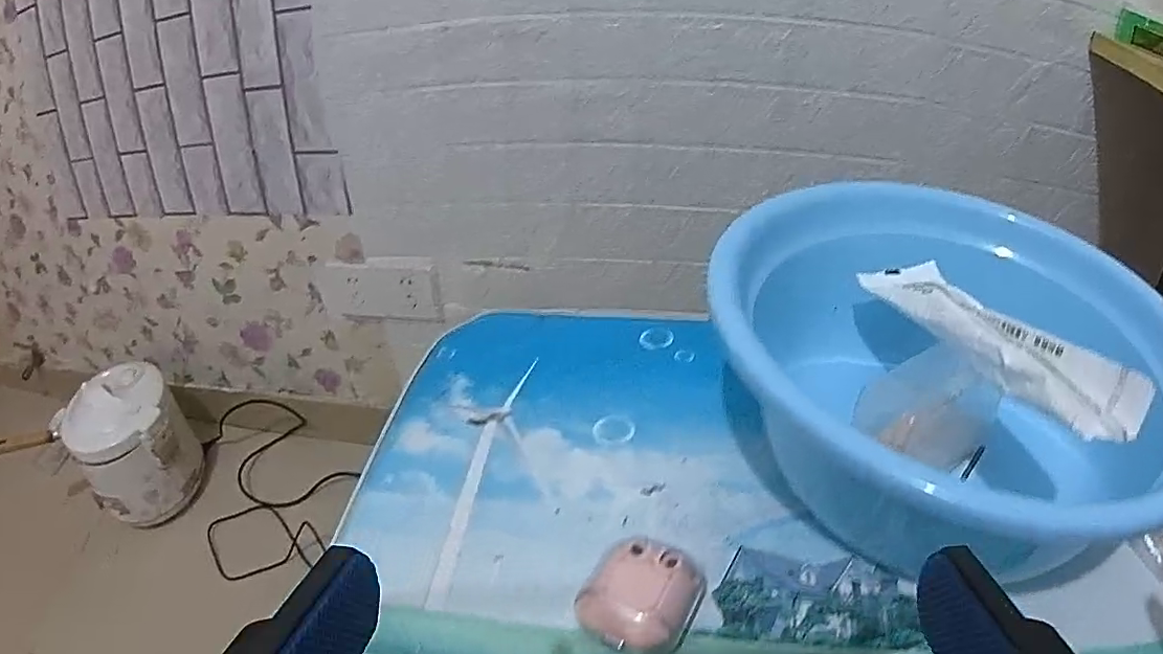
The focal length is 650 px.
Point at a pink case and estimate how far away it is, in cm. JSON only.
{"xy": [641, 595], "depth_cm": 22.4}
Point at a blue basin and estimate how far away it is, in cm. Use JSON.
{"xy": [1162, 325], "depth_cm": 25.8}
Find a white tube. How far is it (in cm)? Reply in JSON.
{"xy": [1005, 346], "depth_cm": 24.3}
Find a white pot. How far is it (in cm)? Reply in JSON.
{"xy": [131, 441], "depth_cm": 76.6}
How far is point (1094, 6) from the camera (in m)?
0.51
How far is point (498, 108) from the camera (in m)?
0.67
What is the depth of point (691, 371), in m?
0.37
